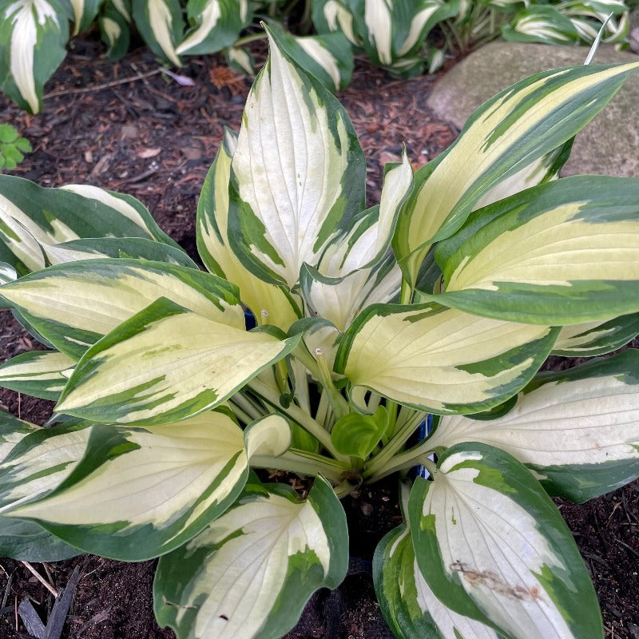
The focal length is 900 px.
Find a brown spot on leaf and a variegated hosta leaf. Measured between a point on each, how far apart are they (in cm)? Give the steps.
Brown spot on leaf: pixel (495, 582), depth ≈ 44.3 cm
Variegated hosta leaf: pixel (291, 172), depth ≈ 50.8 cm
Difference in the image plane ≈ 23.6 cm
Depth difference = 50.8 - 44.3 = 6.5 cm
Straight-line distance = √(difference in the image plane² + depth difference²) = √(23.6² + 6.5²) = 24.5 cm
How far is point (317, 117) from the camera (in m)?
0.502
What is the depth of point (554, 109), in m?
0.459
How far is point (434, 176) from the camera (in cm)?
50.4
